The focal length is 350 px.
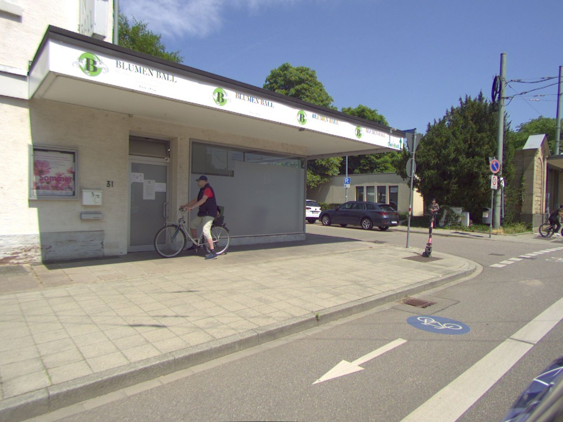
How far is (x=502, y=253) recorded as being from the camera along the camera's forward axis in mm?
10911

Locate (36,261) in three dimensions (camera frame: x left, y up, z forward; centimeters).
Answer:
(469, -92, 648)

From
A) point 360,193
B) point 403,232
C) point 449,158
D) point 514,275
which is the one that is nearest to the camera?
point 514,275

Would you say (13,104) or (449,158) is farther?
(449,158)

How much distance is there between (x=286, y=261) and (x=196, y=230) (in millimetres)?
2201

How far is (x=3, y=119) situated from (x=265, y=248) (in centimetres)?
633

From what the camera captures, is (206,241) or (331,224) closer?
(206,241)

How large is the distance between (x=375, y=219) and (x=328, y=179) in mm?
13106

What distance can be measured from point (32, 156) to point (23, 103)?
0.96 metres

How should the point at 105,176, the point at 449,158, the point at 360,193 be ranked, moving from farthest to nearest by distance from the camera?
the point at 360,193
the point at 449,158
the point at 105,176

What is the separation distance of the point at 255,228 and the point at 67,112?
549 cm

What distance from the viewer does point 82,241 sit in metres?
7.02

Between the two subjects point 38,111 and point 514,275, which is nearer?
point 38,111

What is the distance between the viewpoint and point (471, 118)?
63.3ft

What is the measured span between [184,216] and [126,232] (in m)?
1.40

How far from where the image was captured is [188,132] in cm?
865

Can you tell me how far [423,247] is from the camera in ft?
38.6

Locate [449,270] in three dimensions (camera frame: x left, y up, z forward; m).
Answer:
(-3.65, -1.24, 7.81)

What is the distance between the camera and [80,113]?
695 cm

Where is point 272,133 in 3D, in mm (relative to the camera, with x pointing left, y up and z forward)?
(268, 2079, 9706)

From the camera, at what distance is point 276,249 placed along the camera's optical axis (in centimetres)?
941

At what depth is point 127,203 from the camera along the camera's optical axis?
25.8ft

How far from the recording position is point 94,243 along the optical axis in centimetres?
718
